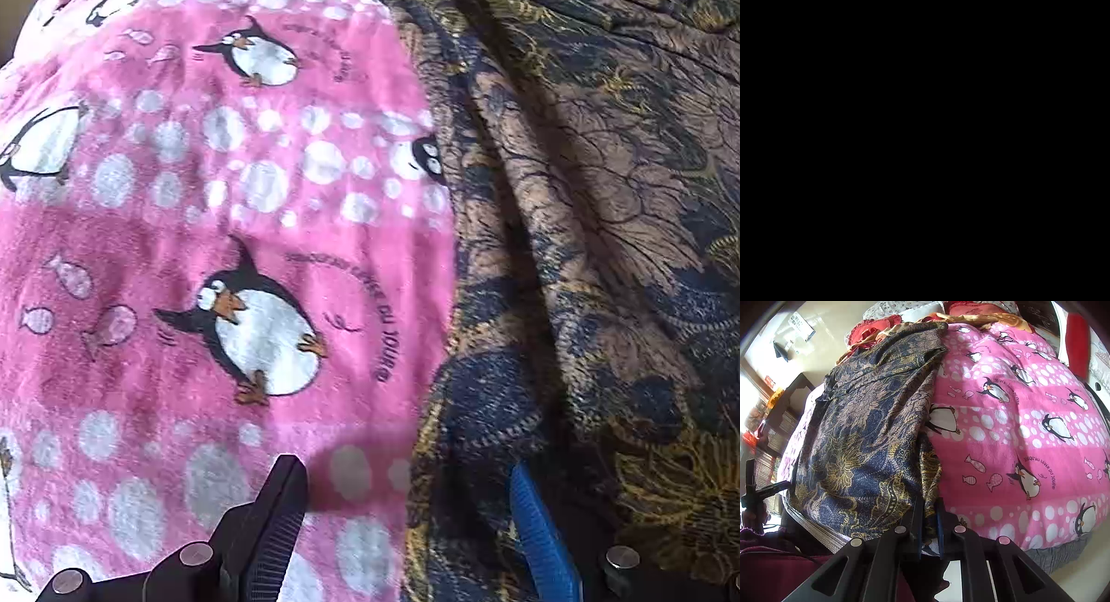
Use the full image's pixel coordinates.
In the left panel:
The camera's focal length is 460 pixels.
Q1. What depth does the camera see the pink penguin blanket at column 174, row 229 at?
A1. 152mm

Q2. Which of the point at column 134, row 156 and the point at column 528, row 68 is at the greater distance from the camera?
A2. the point at column 528, row 68

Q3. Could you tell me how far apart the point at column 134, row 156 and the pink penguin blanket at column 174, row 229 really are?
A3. 41mm

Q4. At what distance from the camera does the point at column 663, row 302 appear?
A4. 154mm

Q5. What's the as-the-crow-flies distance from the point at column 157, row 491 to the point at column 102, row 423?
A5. 26mm

